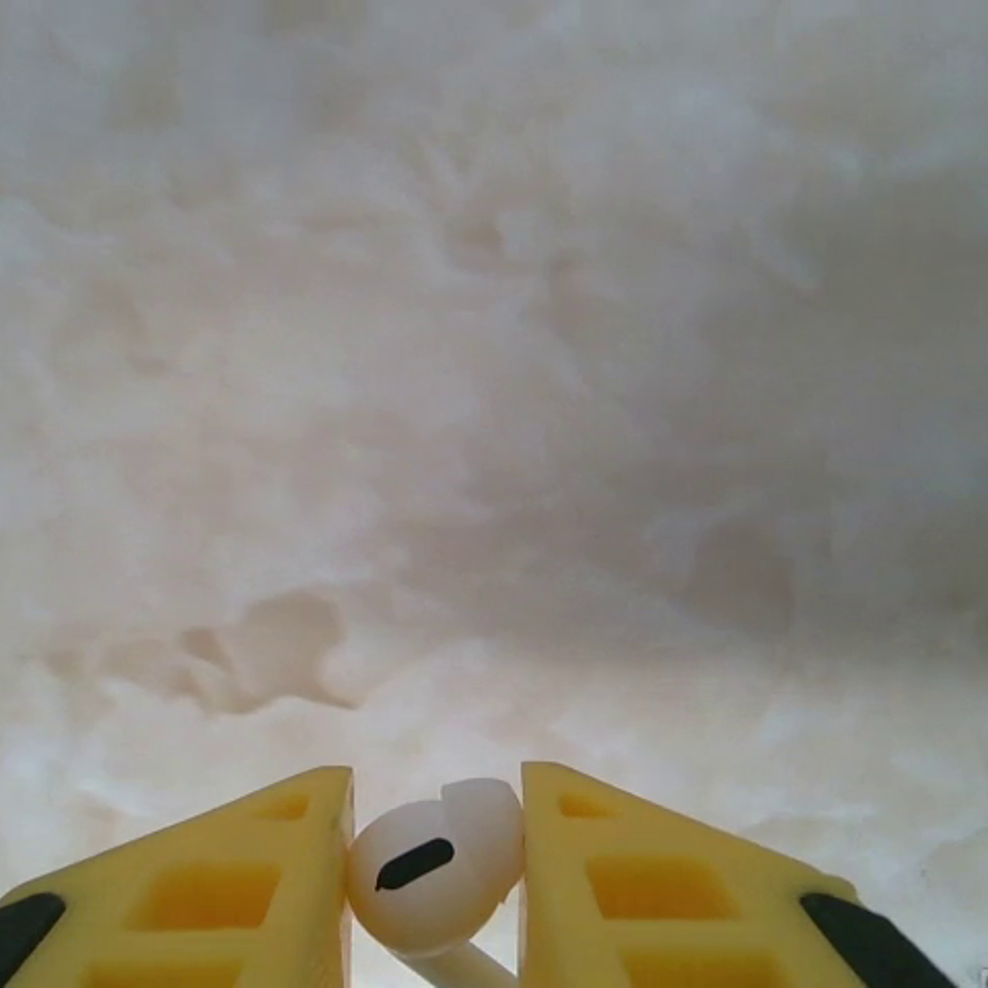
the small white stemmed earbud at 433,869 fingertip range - 0.8 centimetres
